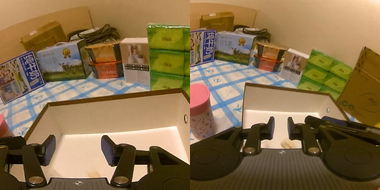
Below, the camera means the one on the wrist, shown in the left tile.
Okay, the surface at column 105, row 25 versus the white box seen at column 117, row 113: which one's closer to the camera?
A: the white box seen at column 117, row 113
B: the surface at column 105, row 25
A: the white box seen at column 117, row 113
Is the surface at column 102, row 93 less than 86cm out from the lens?
A: No
B: Yes
B: Yes
what is distance of the surface at column 134, row 22 to the camera
A: 117.6cm
B: 176.9cm
C: 399.8cm
D: 265.9cm
A: 117.6cm
Estimate depth: the surface at column 79, row 96.
A: 7.8cm
B: 61.2cm
C: 30.8cm
D: 15.5cm
B: 61.2cm
Is the separation between the surface at column 172, row 101 and the camera under 40cm?
A: Yes
B: No
A: Yes
ok so the surface at column 72, row 175 and the surface at column 96, row 105, which one is further away from the camera in this shot
A: the surface at column 96, row 105
B: the surface at column 72, row 175
A: the surface at column 96, row 105
